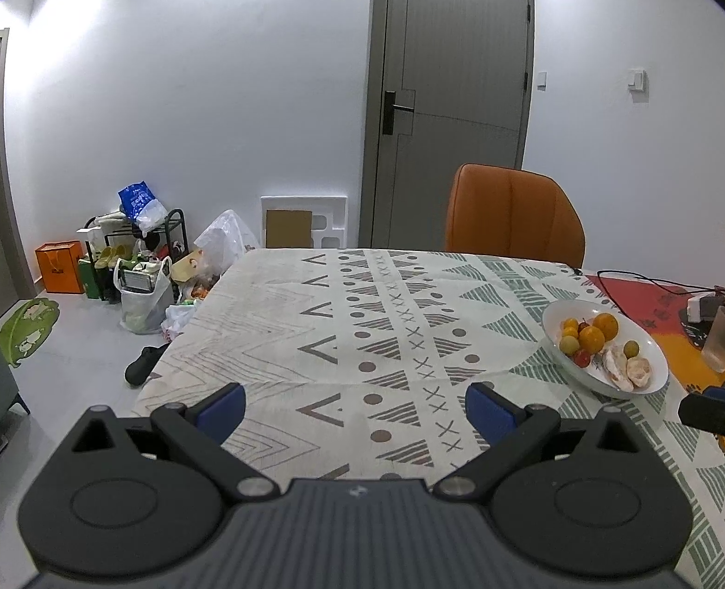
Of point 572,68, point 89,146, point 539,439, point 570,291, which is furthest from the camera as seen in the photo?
point 89,146

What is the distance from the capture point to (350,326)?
415 mm

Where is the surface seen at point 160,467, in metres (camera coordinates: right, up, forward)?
(-0.042, -0.036, 0.056)

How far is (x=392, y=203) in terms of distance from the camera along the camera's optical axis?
1.794m

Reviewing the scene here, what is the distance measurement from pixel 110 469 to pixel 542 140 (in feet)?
6.270

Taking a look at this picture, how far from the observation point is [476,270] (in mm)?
589

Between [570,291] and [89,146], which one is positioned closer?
[570,291]

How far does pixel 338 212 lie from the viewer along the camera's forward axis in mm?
1782

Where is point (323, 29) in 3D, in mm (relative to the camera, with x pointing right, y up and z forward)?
(-185, 1313, 1323)

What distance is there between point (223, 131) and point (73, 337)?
1396 mm

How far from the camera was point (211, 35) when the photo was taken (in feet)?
4.142

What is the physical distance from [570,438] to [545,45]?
6.553 ft

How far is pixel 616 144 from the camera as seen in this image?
3.112ft

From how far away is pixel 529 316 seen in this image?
18.40 inches

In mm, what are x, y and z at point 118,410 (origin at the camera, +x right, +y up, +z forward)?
(-979, -456, 1069)

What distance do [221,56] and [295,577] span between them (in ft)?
6.354

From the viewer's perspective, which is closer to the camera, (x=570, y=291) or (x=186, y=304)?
(x=570, y=291)

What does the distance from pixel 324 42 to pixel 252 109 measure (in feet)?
1.636

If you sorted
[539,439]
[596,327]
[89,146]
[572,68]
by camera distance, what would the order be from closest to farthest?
[539,439]
[596,327]
[572,68]
[89,146]

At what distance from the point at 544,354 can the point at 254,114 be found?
168.9 cm

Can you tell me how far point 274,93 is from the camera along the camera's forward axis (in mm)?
1473

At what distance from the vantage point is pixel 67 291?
171.8cm

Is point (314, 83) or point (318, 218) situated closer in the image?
point (314, 83)
